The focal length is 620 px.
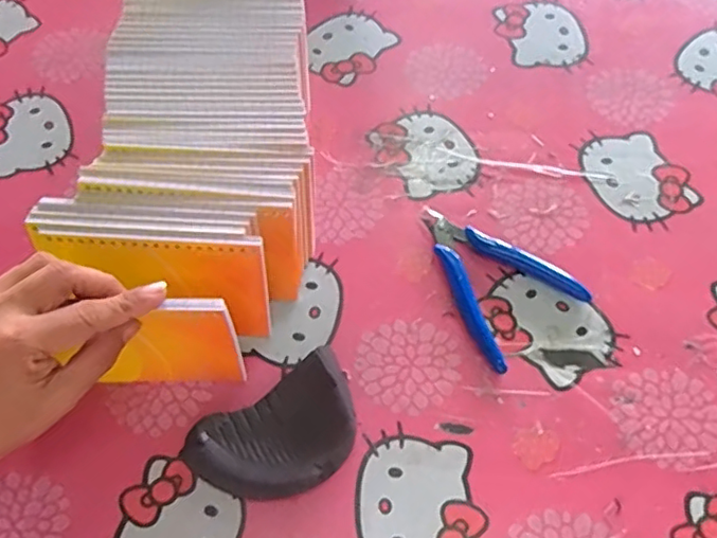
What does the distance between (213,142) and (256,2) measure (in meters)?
0.122

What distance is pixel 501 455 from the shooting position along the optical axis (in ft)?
1.238

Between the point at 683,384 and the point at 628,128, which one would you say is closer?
the point at 683,384

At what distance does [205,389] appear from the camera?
1.294ft

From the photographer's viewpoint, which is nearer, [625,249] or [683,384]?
[683,384]

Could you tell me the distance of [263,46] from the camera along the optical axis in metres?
0.422

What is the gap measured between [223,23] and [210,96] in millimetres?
61

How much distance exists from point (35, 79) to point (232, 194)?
0.261 m

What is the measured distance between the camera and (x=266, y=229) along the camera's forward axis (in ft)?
1.225

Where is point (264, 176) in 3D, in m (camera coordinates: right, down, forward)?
(-0.058, -0.057, 0.377)

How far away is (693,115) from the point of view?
49.9 centimetres

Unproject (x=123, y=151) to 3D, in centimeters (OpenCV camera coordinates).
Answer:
(-14.7, -7.3, 38.4)

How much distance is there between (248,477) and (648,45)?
47.7cm

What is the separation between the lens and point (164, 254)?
0.362 m

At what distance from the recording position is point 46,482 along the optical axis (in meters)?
0.368

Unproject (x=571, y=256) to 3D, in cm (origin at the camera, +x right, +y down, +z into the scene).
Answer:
(15.0, -0.9, 44.0)

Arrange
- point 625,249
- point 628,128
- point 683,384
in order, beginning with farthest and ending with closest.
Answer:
point 628,128
point 625,249
point 683,384

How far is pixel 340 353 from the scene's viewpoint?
15.95 inches

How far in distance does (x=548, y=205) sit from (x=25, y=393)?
35.8 centimetres

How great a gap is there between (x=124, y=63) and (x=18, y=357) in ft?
0.731

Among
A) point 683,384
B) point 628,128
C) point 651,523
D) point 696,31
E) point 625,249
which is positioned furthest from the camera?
point 696,31

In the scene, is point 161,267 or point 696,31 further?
point 696,31

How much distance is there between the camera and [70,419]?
384 mm
